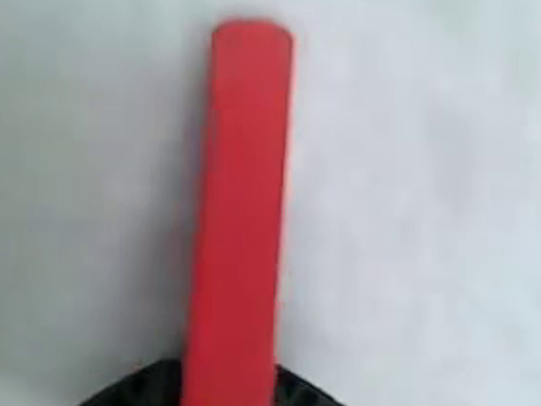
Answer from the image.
In camera coordinates, pixel (522, 266) has a depth of 13 cm.
The camera is separated from pixel (461, 168) by 12 cm.
The Euclidean distance from pixel (41, 25) to pixel (522, 266) measures 7 cm.
The camera sees pixel (272, 118) at a depth of 11 cm.
